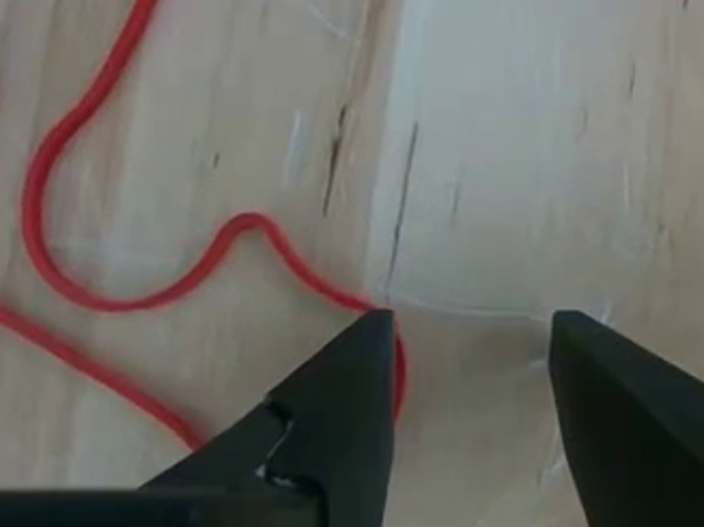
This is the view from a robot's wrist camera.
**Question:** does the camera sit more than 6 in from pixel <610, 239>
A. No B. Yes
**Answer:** A

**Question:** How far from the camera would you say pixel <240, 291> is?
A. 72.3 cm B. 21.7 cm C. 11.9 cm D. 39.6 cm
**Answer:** C

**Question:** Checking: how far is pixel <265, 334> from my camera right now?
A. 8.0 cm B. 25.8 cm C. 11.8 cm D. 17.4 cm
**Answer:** C

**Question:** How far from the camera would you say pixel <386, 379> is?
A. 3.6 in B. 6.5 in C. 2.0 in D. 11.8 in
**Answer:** A

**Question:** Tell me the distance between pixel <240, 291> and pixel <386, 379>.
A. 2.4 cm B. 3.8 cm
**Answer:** B

